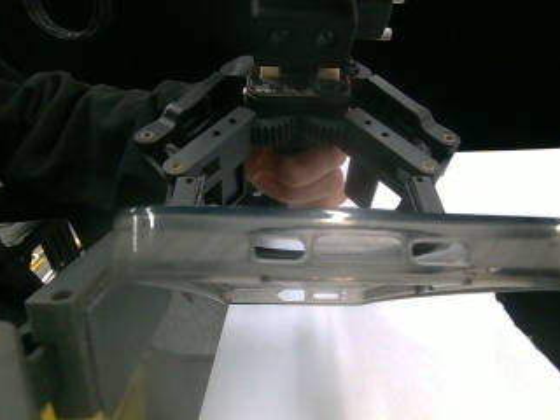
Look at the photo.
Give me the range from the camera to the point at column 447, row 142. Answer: 159 mm
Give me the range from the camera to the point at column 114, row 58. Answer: 973 mm
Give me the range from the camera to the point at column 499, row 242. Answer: 61 mm
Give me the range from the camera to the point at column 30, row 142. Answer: 336 mm
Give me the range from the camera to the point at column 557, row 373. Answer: 214 mm
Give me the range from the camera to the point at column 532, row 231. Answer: 62 mm
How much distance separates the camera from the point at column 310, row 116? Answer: 174 mm
